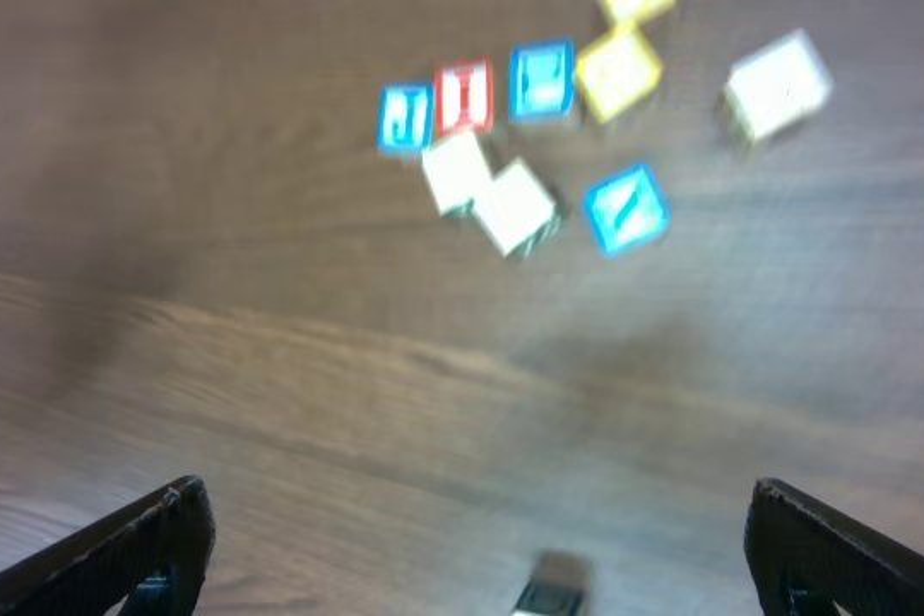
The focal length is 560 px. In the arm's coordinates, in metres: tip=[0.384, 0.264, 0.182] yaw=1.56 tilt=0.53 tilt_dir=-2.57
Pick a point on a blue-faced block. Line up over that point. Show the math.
Blue-faced block: pixel (623, 202)
Spot straight below the gripper: (595, 378)
Error right in the picture ≈ 0.015 m
Error up in the picture ≈ 0.081 m
Picture right, in the arm's axes = (cos(yaw), sin(yaw)) = (cos(1.56), sin(1.56)) = (0.011, 1.000)
Picture up, in the arm's axes = (-sin(yaw), cos(yaw)) = (-1.000, 0.011)
Move = error right · picture right + error up · picture up = 0.015 · (0.011, 1.000) + 0.081 · (-1.000, 0.011) = (-0.081, 0.016) m
New position = tip + move = (0.384, 0.264) + (-0.081, 0.016) = (0.303, 0.280) m
Distance to move = √((-0.081)² + 0.016²) = 0.083 m
Already lined up (within 0.02 m)? 0.083 ≥ 0.02, so no
